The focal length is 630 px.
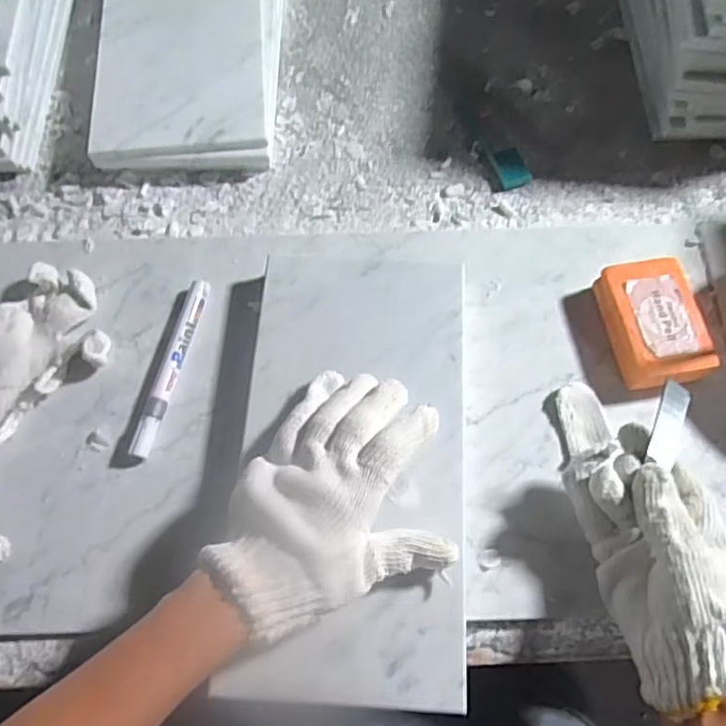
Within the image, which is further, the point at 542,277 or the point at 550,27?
the point at 550,27

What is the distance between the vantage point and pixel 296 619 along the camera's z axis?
1.126ft

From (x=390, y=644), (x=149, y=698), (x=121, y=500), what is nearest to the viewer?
(x=149, y=698)

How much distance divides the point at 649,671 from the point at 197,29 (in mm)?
629

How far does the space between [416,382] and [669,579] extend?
0.196 m

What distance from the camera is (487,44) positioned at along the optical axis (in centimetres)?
62.7

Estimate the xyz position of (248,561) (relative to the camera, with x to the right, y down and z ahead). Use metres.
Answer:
(-0.063, 0.109, 0.342)

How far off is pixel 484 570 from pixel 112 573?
0.253m

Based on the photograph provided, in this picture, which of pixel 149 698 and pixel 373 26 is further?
pixel 373 26

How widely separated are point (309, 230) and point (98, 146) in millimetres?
192

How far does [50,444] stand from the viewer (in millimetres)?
458

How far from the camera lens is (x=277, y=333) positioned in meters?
0.456

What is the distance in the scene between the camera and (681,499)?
38.7cm

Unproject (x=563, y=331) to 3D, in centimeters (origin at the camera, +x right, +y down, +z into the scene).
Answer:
(15.6, -2.4, 48.7)

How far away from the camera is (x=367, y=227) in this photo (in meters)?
0.541

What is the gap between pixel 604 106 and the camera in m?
0.595

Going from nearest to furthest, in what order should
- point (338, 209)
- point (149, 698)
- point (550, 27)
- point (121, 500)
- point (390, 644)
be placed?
point (149, 698), point (390, 644), point (121, 500), point (338, 209), point (550, 27)

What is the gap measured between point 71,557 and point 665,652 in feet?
1.253

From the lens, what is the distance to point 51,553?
43.2cm

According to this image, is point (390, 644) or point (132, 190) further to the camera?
point (132, 190)

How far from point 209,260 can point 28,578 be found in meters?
0.270

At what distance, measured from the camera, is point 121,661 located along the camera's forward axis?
0.306 meters

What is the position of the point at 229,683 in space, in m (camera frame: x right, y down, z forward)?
(-0.079, 0.189, 0.368)
